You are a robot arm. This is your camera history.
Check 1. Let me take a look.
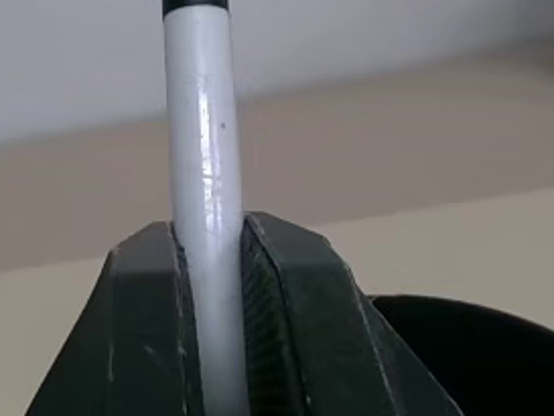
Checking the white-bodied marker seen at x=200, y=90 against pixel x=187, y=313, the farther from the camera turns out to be the white-bodied marker seen at x=200, y=90.
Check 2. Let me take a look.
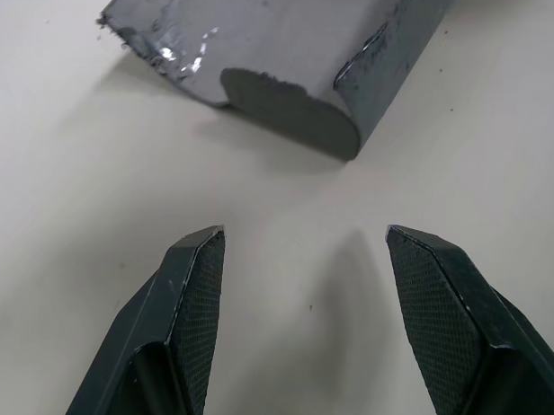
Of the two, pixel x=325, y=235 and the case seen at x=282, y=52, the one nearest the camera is pixel x=325, y=235.
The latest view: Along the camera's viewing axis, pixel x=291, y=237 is 0.124 m out.
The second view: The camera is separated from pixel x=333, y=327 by 0.109 m.
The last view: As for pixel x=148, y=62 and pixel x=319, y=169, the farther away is pixel x=148, y=62.
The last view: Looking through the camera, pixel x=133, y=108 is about 0.171 m away.
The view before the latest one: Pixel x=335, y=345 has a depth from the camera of 0.070 m.
